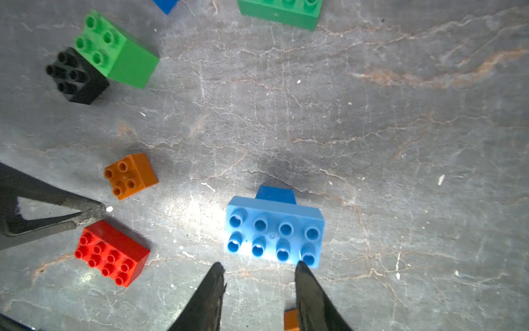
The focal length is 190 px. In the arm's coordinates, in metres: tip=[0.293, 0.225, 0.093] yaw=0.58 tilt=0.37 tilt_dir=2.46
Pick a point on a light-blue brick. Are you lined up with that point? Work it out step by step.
Light-blue brick: pixel (273, 231)
Where the gripper would land: (264, 245)
Error right in the image ≈ 0.005 m
Error up in the image ≈ 0.008 m
Image right, in the arm's axes = (cos(yaw), sin(yaw)) = (cos(0.58), sin(0.58)) = (0.836, 0.548)
Image up, in the arm's axes = (-sin(yaw), cos(yaw)) = (-0.548, 0.836)
Move = error right × image right + error up × image up = 0.005 × (0.836, 0.548) + 0.008 × (-0.548, 0.836) = (0.000, 0.009) m
Target = tip + move = (0.293, 0.225) + (0.000, 0.009) = (0.293, 0.234) m
Length of the move = √(0.000² + 0.009²) = 0.009 m
Lined up (within 0.02 m)? 0.009 < 0.02, so yes
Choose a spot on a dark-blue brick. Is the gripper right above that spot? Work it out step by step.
Dark-blue brick: pixel (275, 194)
Where the gripper would land: (264, 245)
Error right in the image ≈ 0.005 m
Error up in the image ≈ 0.021 m
Image right, in the arm's axes = (cos(yaw), sin(yaw)) = (cos(0.58), sin(0.58)) = (0.836, 0.548)
Image up, in the arm's axes = (-sin(yaw), cos(yaw)) = (-0.548, 0.836)
Move = error right × image right + error up × image up = 0.005 × (0.836, 0.548) + 0.021 × (-0.548, 0.836) = (-0.007, 0.020) m
Target = tip + move = (0.293, 0.225) + (-0.007, 0.020) = (0.286, 0.245) m
Length of the move = √((-0.007)² + 0.020²) = 0.021 m
Lined up (within 0.02 m)? 0.021 ≥ 0.02, so no
